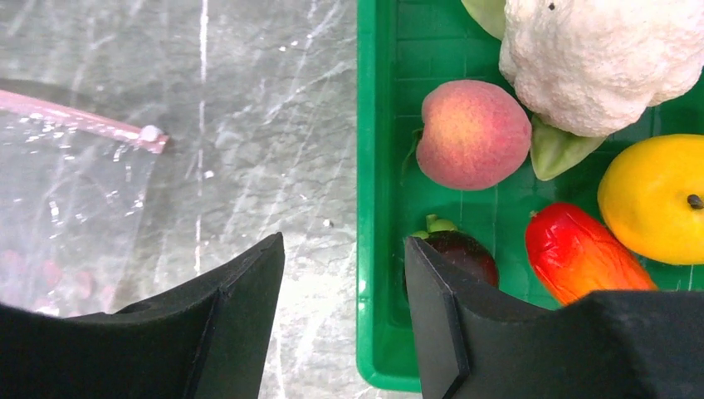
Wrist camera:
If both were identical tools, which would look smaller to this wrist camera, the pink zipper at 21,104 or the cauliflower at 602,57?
The pink zipper.
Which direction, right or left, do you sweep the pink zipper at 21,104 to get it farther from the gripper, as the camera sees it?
Left.
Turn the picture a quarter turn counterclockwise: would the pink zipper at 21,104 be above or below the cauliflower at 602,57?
Below.
